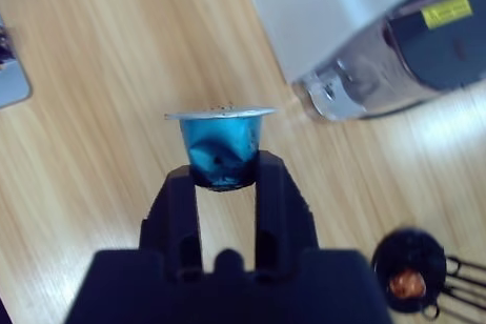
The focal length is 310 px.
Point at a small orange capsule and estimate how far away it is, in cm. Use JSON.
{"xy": [406, 282], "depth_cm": 36.7}
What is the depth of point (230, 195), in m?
0.37
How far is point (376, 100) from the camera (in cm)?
28.8
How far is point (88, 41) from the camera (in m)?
0.34
